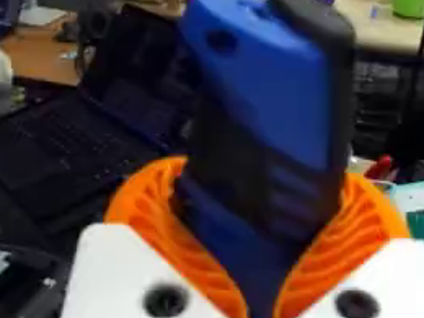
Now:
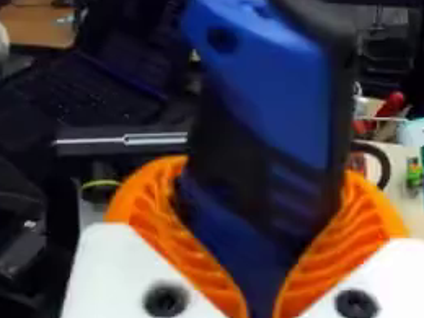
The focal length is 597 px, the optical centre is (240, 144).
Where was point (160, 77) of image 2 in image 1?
[163, 127]
